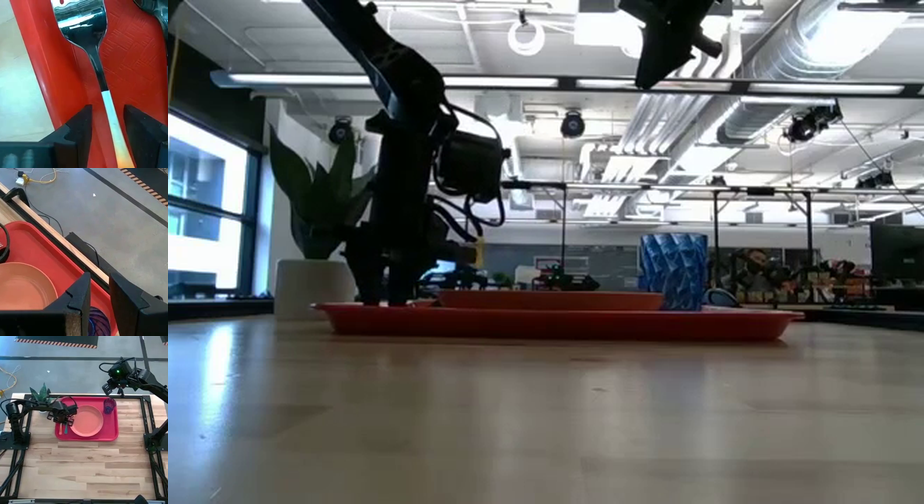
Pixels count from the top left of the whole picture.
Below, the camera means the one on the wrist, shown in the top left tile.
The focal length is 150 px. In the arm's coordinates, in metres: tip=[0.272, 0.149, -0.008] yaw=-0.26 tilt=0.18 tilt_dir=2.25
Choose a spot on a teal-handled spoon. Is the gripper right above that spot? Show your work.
Teal-handled spoon: at (166, 28)
Going straight down, the gripper lands at: (110, 111)
Offset right in the image ~ 0.033 m
Offset up in the image ~ 0.056 m
Image right, in the arm's axes = (cos(yaw), sin(yaw)) = (cos(-0.26), sin(-0.26)) = (0.966, -0.257)
Image up, in the arm's axes = (-sin(yaw), cos(yaw)) = (0.257, 0.966)
Move = offset right * image right + offset up * image up = 0.033 * (0.966, -0.257) + 0.056 * (0.257, 0.966) = (0.046, 0.046) m
New position = tip + move = (0.272, 0.149) + (0.046, 0.046) = (0.318, 0.195) m
Length of the move = sqrt(0.046**2 + 0.046**2) = 0.065 m
Lined up (within 0.02 m)? 0.065 >= 0.02, so no
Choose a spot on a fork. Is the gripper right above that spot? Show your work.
Fork: at (81, 23)
Going straight down, the gripper lands at: (110, 111)
Offset right in the image ~ -0.015 m
Offset up in the image ~ 0.057 m
Image right, in the arm's axes = (cos(yaw), sin(yaw)) = (cos(-0.26), sin(-0.26)) = (0.966, -0.257)
Image up, in the arm's axes = (-sin(yaw), cos(yaw)) = (0.257, 0.966)
Move = offset right * image right + offset up * image up = -0.015 * (0.966, -0.257) + 0.057 * (0.257, 0.966) = (0.000, 0.059) m
New position = tip + move = (0.272, 0.149) + (0.000, 0.059) = (0.272, 0.208) m
Length of the move = sqrt(0.000**2 + 0.059**2) = 0.059 m
Lined up (within 0.02 m)? 0.059 >= 0.02, so no
